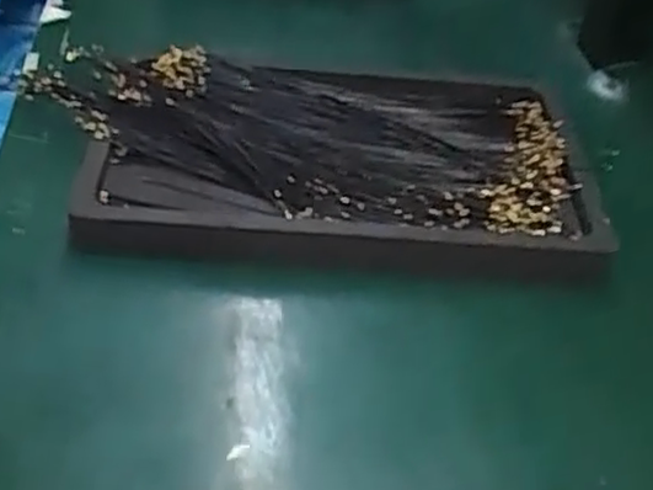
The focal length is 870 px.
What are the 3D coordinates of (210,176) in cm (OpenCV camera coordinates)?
(-5.6, -3.3, 42.1)

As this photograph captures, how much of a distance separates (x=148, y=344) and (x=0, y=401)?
2.43 inches

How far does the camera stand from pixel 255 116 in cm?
45.1

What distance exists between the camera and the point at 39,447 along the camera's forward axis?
0.309m

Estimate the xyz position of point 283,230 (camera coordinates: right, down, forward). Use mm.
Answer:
(-19, -6, 388)

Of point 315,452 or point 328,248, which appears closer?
point 315,452

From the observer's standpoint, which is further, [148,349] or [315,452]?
[148,349]

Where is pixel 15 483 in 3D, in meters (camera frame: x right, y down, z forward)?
(-0.107, 0.082, 0.298)

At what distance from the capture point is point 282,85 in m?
0.474

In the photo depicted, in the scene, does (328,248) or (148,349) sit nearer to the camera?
(148,349)

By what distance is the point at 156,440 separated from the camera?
31.9 cm

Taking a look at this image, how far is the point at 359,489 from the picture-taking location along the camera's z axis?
311mm

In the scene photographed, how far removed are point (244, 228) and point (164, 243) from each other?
36mm

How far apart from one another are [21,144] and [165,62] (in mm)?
90

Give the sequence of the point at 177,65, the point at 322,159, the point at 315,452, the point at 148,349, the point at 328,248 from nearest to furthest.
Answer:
the point at 315,452 < the point at 148,349 < the point at 328,248 < the point at 322,159 < the point at 177,65

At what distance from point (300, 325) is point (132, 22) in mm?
452

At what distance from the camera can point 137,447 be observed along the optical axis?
317 mm

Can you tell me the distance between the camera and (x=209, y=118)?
0.448 m

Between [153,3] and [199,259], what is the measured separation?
1.279 ft

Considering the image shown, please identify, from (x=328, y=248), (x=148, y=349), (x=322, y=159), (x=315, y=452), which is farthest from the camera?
(x=322, y=159)

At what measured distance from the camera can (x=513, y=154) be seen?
0.445 m

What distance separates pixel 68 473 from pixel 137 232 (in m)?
0.116

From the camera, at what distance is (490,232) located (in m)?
0.398
